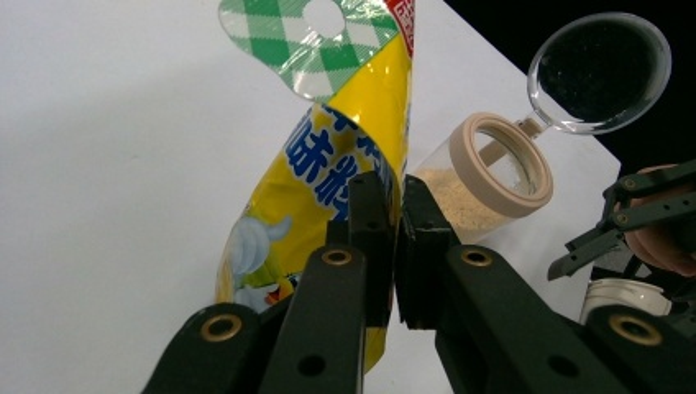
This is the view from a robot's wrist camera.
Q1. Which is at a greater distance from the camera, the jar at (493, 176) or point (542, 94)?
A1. Point (542, 94).

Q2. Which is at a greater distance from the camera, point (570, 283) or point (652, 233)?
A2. Point (570, 283).

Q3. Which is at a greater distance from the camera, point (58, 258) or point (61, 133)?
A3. Point (61, 133).

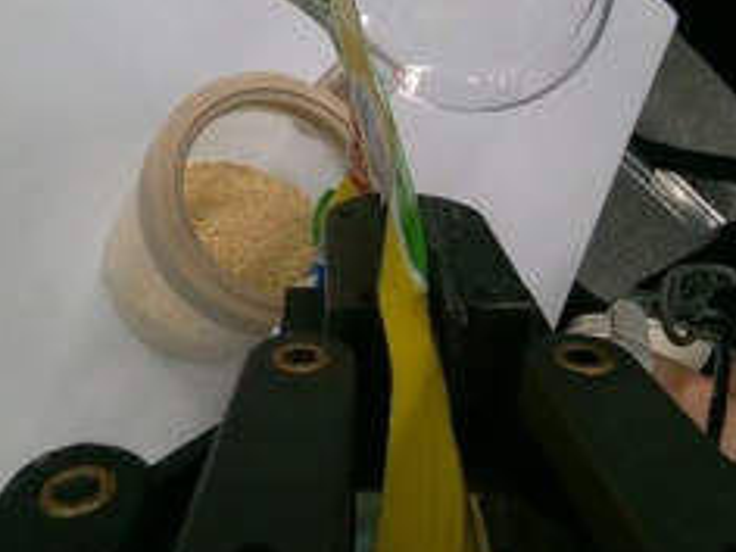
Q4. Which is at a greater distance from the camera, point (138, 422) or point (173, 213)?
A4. Point (138, 422).

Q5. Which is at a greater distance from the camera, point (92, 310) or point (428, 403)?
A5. Point (92, 310).

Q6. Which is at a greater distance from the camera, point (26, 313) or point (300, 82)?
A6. Point (26, 313).

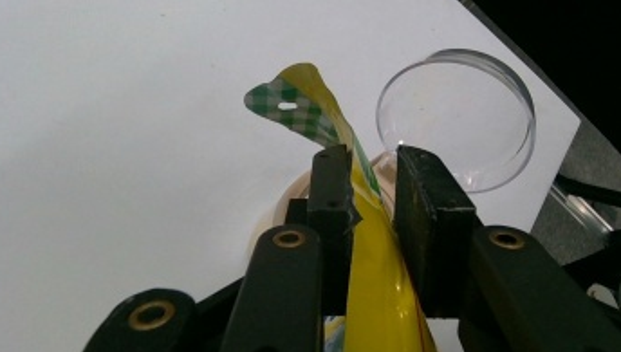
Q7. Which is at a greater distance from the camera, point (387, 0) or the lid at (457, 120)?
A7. Point (387, 0).

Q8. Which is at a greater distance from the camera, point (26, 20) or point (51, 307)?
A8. Point (26, 20).

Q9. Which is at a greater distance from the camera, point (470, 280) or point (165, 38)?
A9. Point (165, 38).

